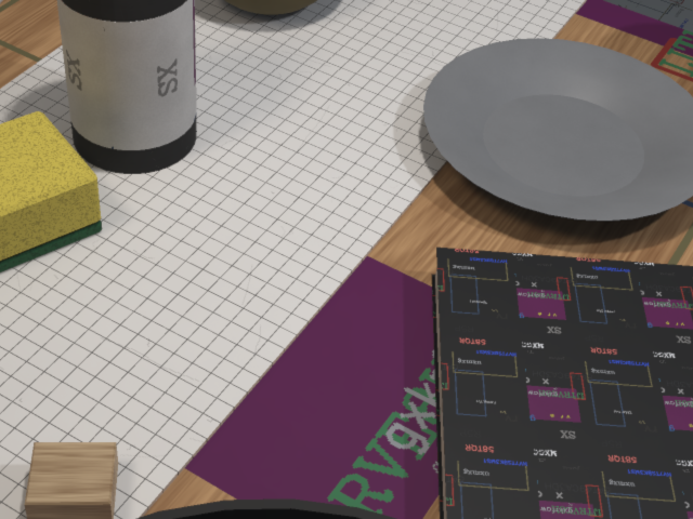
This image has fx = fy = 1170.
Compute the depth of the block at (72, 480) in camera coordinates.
roughly 16.6 in
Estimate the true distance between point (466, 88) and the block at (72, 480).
roughly 12.0 in
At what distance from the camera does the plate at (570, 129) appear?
roughly 24.1 in
